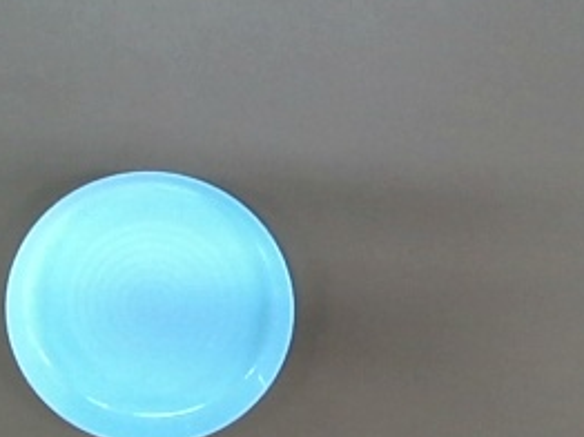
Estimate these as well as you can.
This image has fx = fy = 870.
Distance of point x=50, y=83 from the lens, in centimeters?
53.8
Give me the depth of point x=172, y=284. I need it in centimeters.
57.0
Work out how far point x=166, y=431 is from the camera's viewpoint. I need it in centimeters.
57.9
